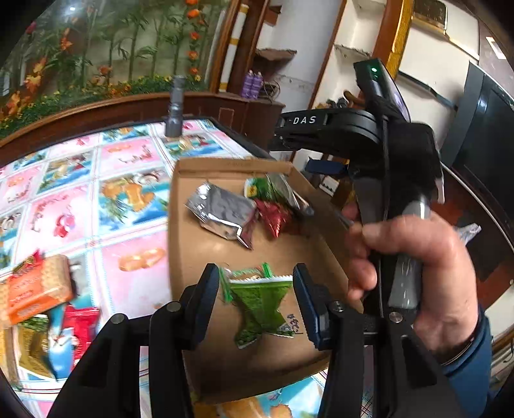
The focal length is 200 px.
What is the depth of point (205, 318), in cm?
8.1
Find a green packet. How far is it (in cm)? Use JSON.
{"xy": [259, 296], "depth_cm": 15.3}
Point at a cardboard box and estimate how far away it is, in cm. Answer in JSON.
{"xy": [222, 372], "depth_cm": 12.0}
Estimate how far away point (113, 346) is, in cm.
4.6
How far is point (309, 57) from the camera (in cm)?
113.0
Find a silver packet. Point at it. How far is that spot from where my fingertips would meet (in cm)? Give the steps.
Where the fingertips would meet: pixel (256, 268), depth ~ 13.1 cm
Silver packet: pixel (229, 215), depth ~ 21.9 cm
Forward = object depth - fingertip depth = 21.9 - 13.1 = 8.8 cm
Right of the fingertips ~ -3.0 cm
Down from the fingertips ~ -3.6 cm
Straight-line distance = sqrt(forward**2 + right**2 + down**2) = sqrt(8.8**2 + (-3.0)**2 + (-3.6)**2) = 10.0 cm
